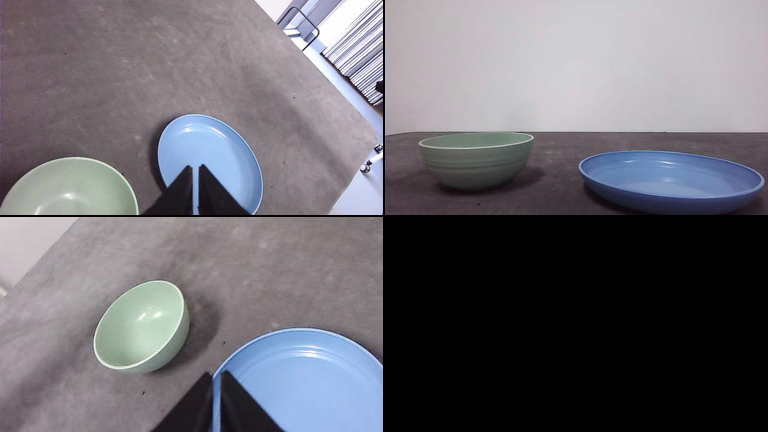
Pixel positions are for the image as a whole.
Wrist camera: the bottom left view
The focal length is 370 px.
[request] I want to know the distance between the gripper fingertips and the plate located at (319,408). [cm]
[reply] 28.0cm
